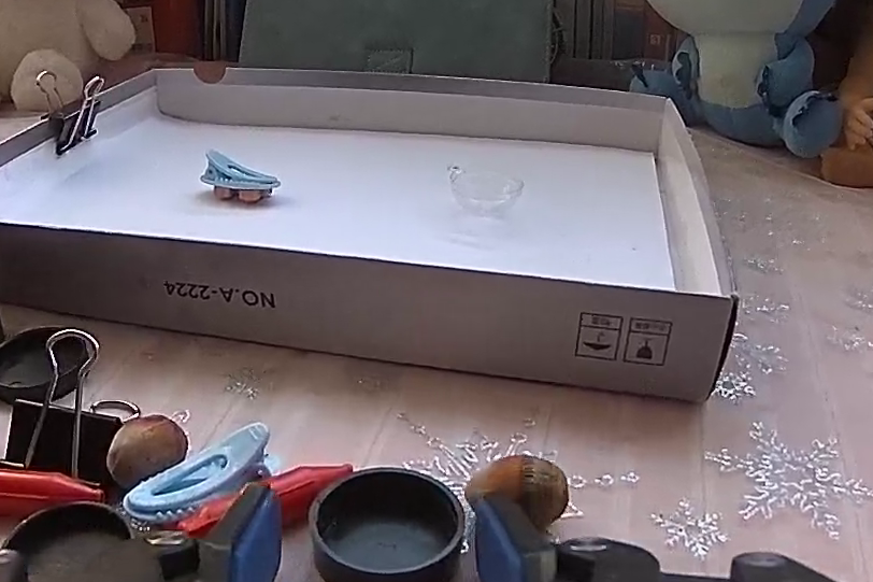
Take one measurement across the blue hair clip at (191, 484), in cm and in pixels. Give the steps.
True span ≈ 3.7 cm
Endpoints: (130, 518), (268, 443)
Span in pixels = √((268 - 130)² + (518 - 443)²) = 157 px
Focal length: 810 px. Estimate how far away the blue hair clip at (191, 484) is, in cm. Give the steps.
Distance = focal length · true span / span in pixels = 810 · 3.7 / 157 = 19.1 cm
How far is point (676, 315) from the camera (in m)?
0.210
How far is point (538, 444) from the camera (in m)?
0.209
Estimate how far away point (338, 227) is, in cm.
32.3
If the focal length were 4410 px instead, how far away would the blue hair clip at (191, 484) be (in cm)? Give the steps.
Distance = focal length · true span / span in pixels = 4410 · 3.7 / 157 = 103.9 cm
